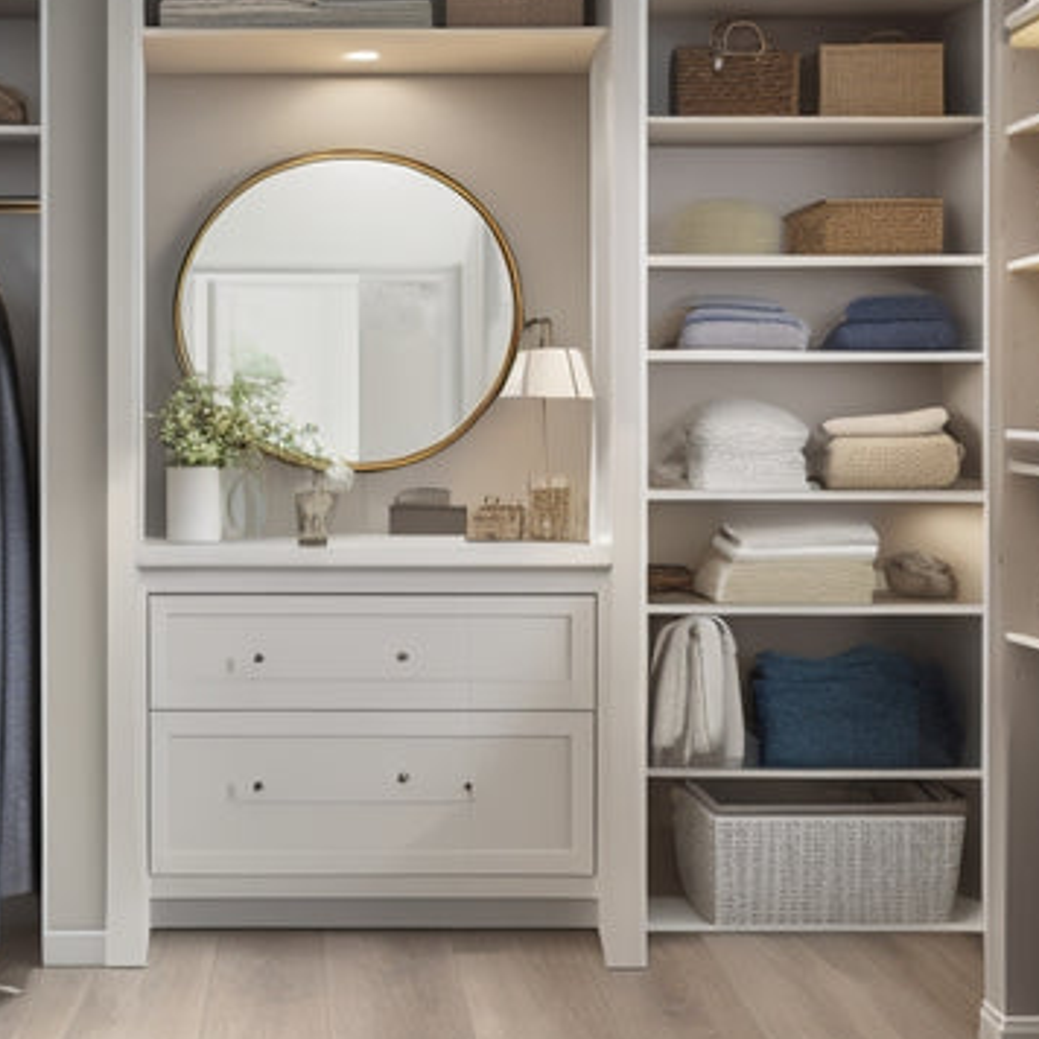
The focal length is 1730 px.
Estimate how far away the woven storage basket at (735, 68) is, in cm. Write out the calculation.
Edge pixels: (669, 68), (801, 68)
Actual size ≈ 30.5 cm
Apparent size = 801 - 669 = 132 px
Depth = focal length × actual size / apparent size = 1730 × 30.5 / 132 = 399.7 cm
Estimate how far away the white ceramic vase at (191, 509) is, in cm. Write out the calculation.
Edge pixels: (195, 466), (195, 544)
Actual size ≈ 17.8 cm
Apparent size = 544 - 466 = 78 px
Depth = focal length × actual size / apparent size = 1730 × 17.8 / 78 = 394.8 cm
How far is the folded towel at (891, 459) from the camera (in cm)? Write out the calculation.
Edge pixels: (819, 466), (962, 460)
Actual size ≈ 33.0 cm
Apparent size = √((962 - 819)² + (466 - 460)²) = 143 px
Depth = focal length × actual size / apparent size = 1730 × 33.0 / 143 = 399.2 cm
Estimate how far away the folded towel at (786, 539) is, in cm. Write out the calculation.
Edge pixels: (714, 538), (877, 535)
Actual size ≈ 37.8 cm
Apparent size = √((877 - 714)² + (538 - 535)²) = 163 px
Depth = focal length × actual size / apparent size = 1730 × 37.8 / 163 = 401.2 cm
